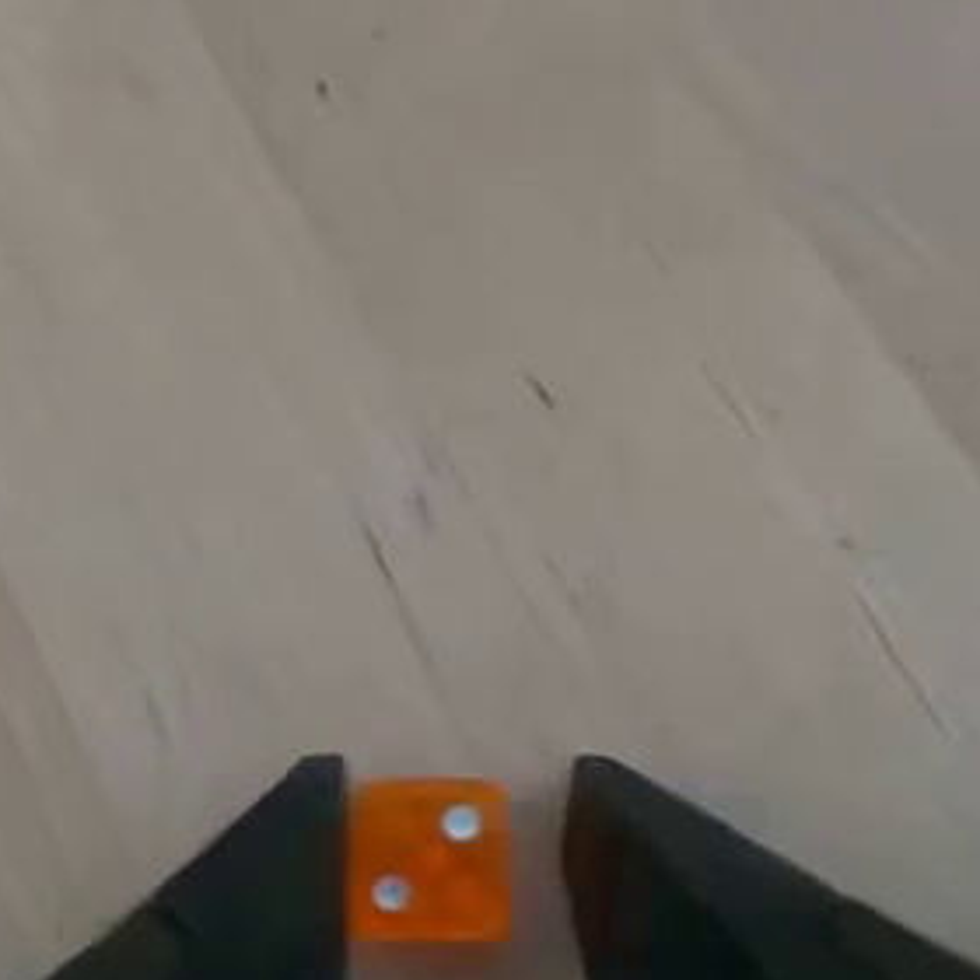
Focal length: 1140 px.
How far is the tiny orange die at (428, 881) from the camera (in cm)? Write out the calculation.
Real span: about 1.4 cm
Edges: (428, 778), (428, 943)
Apparent span = 943 - 778 = 165 px
Distance = focal length * real span / apparent span = 1140 * 1.4 / 165 = 9.7 cm
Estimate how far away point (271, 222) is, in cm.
11.8
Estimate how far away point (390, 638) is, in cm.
10.7
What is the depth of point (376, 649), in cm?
10.7
